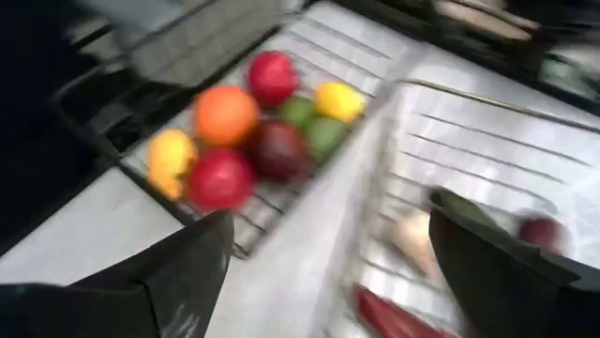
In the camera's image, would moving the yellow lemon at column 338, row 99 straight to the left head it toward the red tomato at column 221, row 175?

Yes.

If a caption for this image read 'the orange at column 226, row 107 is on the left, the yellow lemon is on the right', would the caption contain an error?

No.

